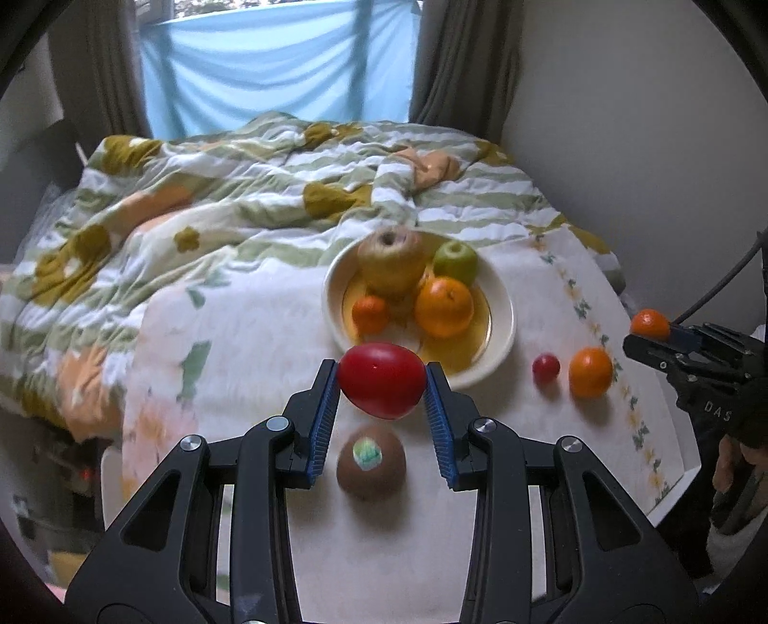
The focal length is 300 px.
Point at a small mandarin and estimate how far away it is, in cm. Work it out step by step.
Position in the image: (371, 314)
Opposite edges: (364, 296), (376, 335)
Apparent size = sqrt((376 - 364)^2 + (335 - 296)^2) = 41 px
True size: about 3.8 cm
Distance from the camera = focal length * true size / apparent size = 300 * 3.8 / 41 = 27.8 cm
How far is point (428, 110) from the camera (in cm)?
118.6
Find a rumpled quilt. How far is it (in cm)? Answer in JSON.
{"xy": [240, 201], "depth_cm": 63.7}
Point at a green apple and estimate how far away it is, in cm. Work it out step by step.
Position in the image: (456, 261)
Opposite edges: (435, 254), (477, 268)
Apparent size = sqrt((477 - 435)^2 + (268 - 254)^2) = 44 px
True size: about 4.8 cm
Distance from the camera = focal length * true size / apparent size = 300 * 4.8 / 44 = 32.7 cm
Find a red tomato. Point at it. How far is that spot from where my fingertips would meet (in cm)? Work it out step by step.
Where the fingertips would meet: pixel (381, 371), depth: about 13.1 cm
Red tomato: pixel (382, 389), depth: about 10.2 cm
Forward = object depth - fingertip depth = 10.2 - 13.1 = -2.9 cm
Right of the fingertips: about 0.0 cm
Down from the fingertips: about -0.1 cm
Straight-line distance = sqrt(forward^2 + right^2 + down^2) = sqrt((-2.9)^2 + 0.0^2 + (-0.1)^2) = 2.9 cm
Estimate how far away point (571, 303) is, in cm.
34.8
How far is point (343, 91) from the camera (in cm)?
116.7
